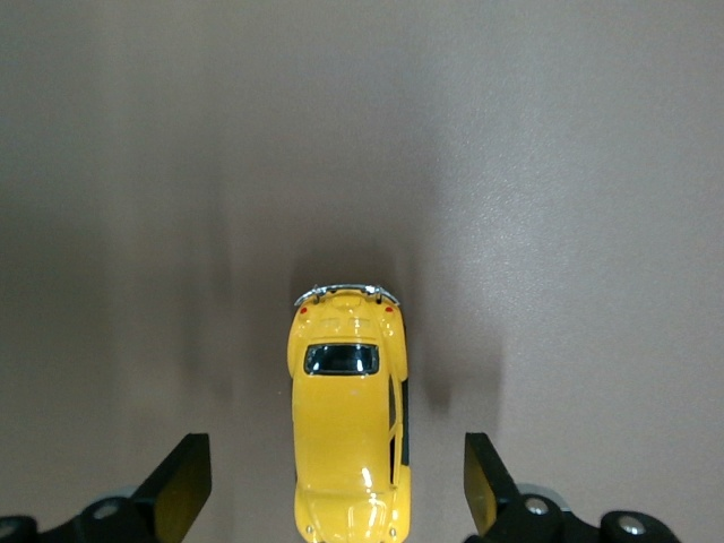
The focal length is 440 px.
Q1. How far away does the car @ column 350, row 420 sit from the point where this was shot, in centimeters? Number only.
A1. 15.0

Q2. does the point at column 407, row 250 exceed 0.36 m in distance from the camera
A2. No.

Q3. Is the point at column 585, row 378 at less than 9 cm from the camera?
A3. No.

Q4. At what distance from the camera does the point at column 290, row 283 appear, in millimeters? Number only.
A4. 181

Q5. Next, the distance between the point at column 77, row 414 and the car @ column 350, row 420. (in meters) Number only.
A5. 0.135

